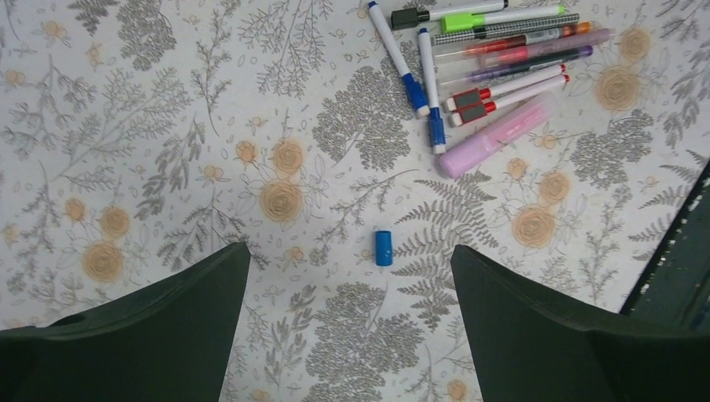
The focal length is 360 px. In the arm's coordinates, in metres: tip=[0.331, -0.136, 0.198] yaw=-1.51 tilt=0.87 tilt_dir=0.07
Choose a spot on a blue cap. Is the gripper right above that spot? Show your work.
Blue cap: at (383, 234)
Going straight down, the gripper lands at: (355, 224)
Gap right in the picture ≈ 0.025 m
Gap up in the picture ≈ -0.010 m
Picture right, in the arm's axes = (cos(yaw), sin(yaw)) = (cos(-1.51), sin(-1.51)) = (0.061, -0.998)
Picture up, in the arm's axes = (-sin(yaw), cos(yaw)) = (0.998, 0.061)
Move = gap right × picture right + gap up × picture up = 0.025 × (0.061, -0.998) + (-0.010) × (0.998, 0.061) = (-0.008, -0.026) m
Target = tip + move = (0.331, -0.136) + (-0.008, -0.026) = (0.323, -0.162) m
Distance to move = √((-0.008)² + (-0.026)²) = 0.027 m
Lined up (within 0.02 m)? 0.027 ≥ 0.02, so no
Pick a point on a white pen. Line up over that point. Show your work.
White pen: at (437, 137)
Going straight down, the gripper lands at: (355, 224)
Gap right in the picture ≈ 0.073 m
Gap up in the picture ≈ 0.078 m
Picture right, in the arm's axes = (cos(yaw), sin(yaw)) = (cos(-1.51), sin(-1.51)) = (0.061, -0.998)
Picture up, in the arm's axes = (-sin(yaw), cos(yaw)) = (0.998, 0.061)
Move = gap right × picture right + gap up × picture up = 0.073 × (0.061, -0.998) + 0.078 × (0.998, 0.061) = (0.082, -0.068) m
Target = tip + move = (0.331, -0.136) + (0.082, -0.068) = (0.413, -0.204) m
Distance to move = √(0.082² + (-0.068)²) = 0.107 m
Lined up already (within 0.02 m)? 0.107 ≥ 0.02, so no
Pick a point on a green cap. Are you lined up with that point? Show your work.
Green cap: at (457, 23)
Going straight down, the gripper lands at: (355, 224)
Gap right in the picture ≈ 0.089 m
Gap up in the picture ≈ 0.178 m
Picture right, in the arm's axes = (cos(yaw), sin(yaw)) = (cos(-1.51), sin(-1.51)) = (0.061, -0.998)
Picture up, in the arm's axes = (-sin(yaw), cos(yaw)) = (0.998, 0.061)
Move = gap right × picture right + gap up × picture up = 0.089 × (0.061, -0.998) + 0.178 × (0.998, 0.061) = (0.183, -0.078) m
Target = tip + move = (0.331, -0.136) + (0.183, -0.078) = (0.514, -0.214) m
Distance to move = √(0.183² + (-0.078)²) = 0.199 m
Lined up (within 0.02 m)? 0.199 ≥ 0.02, so no
